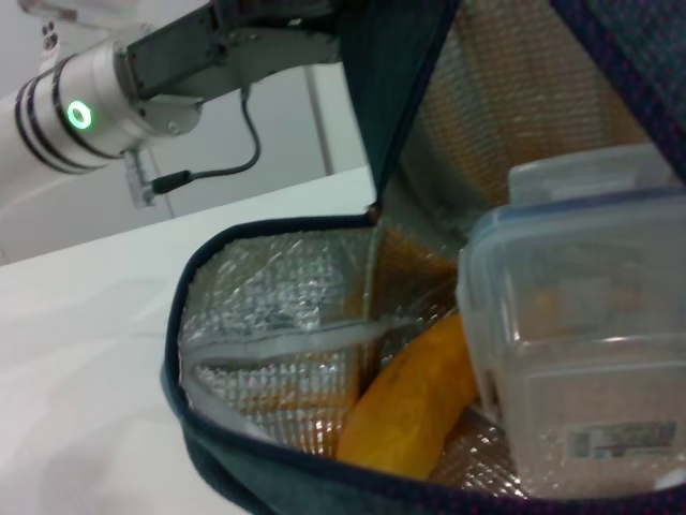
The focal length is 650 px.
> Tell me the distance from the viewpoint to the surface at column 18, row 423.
43.8 cm
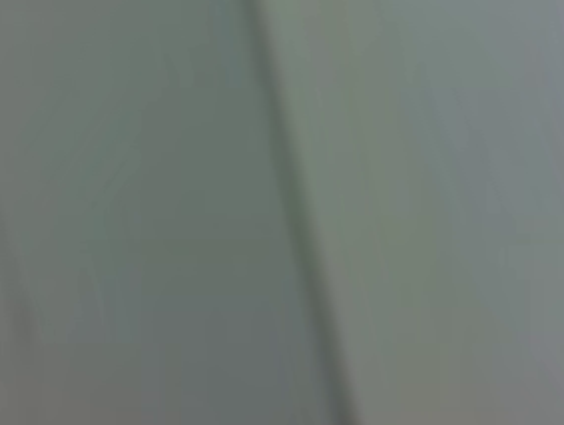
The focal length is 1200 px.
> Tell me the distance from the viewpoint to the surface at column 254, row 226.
143.8 cm
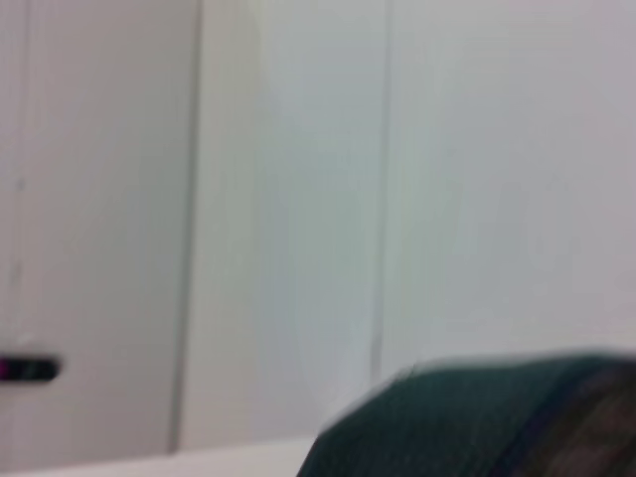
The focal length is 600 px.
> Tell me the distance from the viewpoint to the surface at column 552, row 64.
54.0 cm
